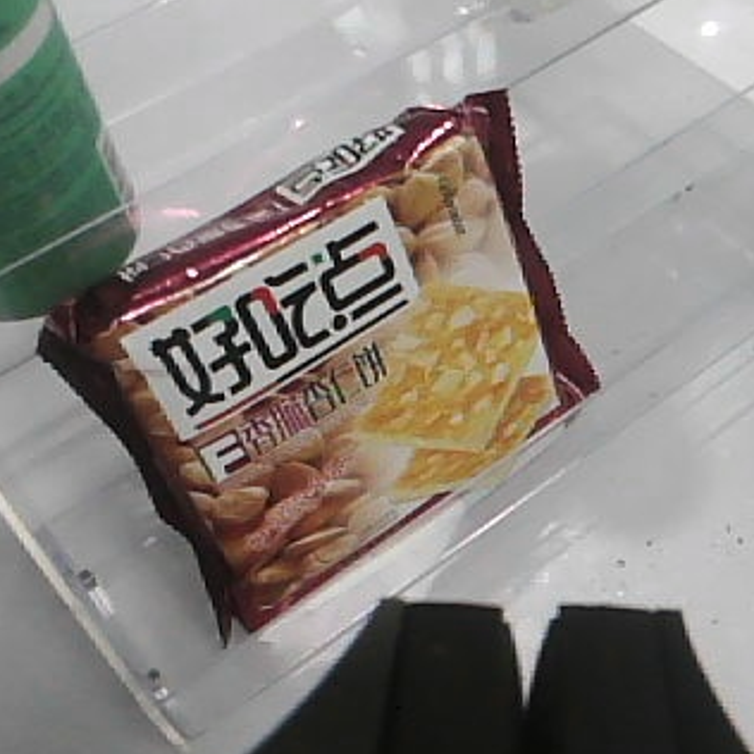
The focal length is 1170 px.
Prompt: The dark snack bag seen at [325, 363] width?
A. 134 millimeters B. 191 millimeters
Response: A.

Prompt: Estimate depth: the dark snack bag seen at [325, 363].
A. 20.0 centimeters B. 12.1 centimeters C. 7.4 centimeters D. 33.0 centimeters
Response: D.

